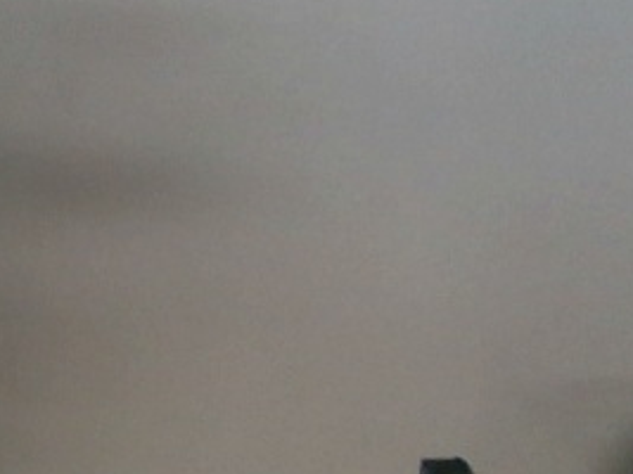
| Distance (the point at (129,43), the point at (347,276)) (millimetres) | 196 |
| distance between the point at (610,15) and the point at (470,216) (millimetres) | 141 |
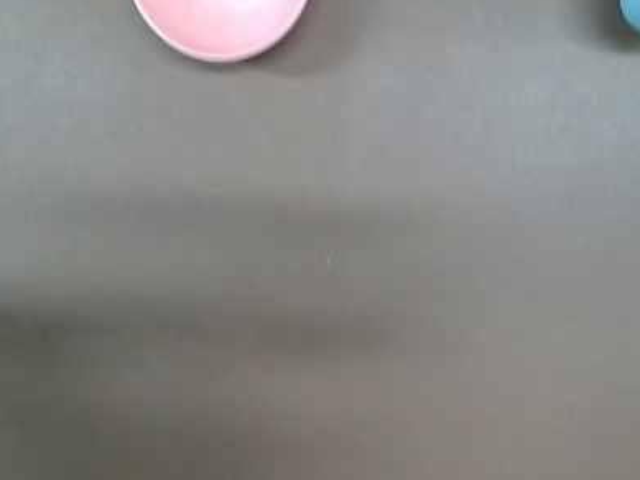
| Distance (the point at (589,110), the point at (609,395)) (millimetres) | 229 |
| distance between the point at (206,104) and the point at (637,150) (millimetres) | 337 |
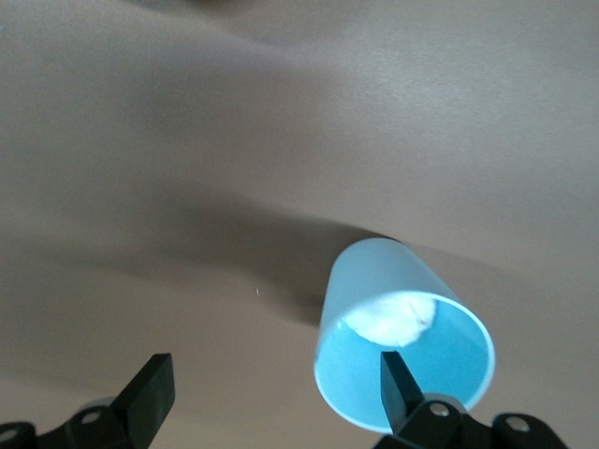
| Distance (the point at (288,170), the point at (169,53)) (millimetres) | 87 |
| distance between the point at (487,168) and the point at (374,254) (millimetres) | 81 |
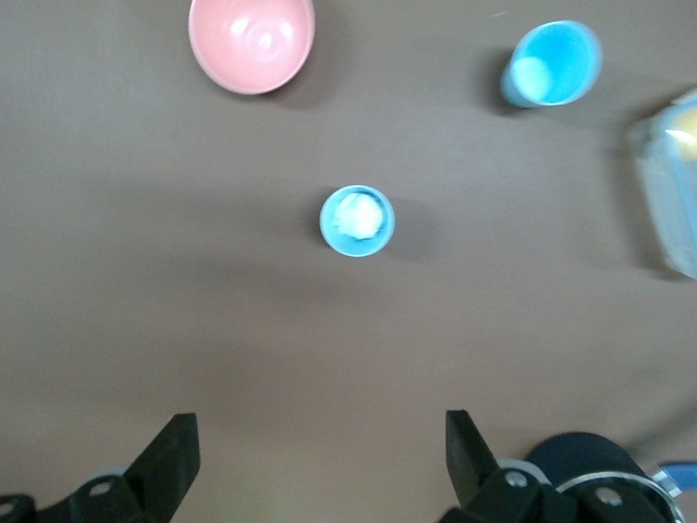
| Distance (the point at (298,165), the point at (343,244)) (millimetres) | 115 |
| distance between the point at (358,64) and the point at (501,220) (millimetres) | 252 |
